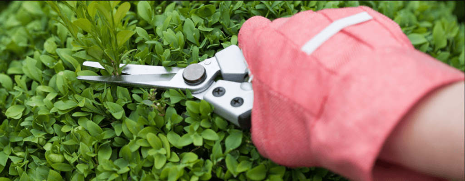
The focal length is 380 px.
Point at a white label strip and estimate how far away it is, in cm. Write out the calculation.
Pixel: (333, 30)
Edges: (300, 48), (366, 12)
Apparent size = √((366 - 300)² + (48 - 12)²) = 75 px
Real size ≈ 4.1 cm
Depth = focal length · real size / apparent size = 380 · 4.1 / 75 = 20.8 cm
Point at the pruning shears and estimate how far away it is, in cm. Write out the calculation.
Pixel: (195, 81)
Edges: (82, 63), (253, 91)
Apparent size = √((253 - 82)² + (91 - 63)²) = 173 px
Real size ≈ 10.9 cm
Depth = focal length · real size / apparent size = 380 · 10.9 / 173 = 23.9 cm
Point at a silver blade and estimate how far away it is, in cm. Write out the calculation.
Pixel: (138, 68)
Edges: (82, 63), (182, 68)
Apparent size = √((182 - 82)² + (68 - 63)²) = 100 px
Real size ≈ 6.8 cm
Depth = focal length · real size / apparent size = 380 · 6.8 / 100 = 25.8 cm
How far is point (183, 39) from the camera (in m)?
0.270
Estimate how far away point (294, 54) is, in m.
0.203
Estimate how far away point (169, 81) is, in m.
0.245
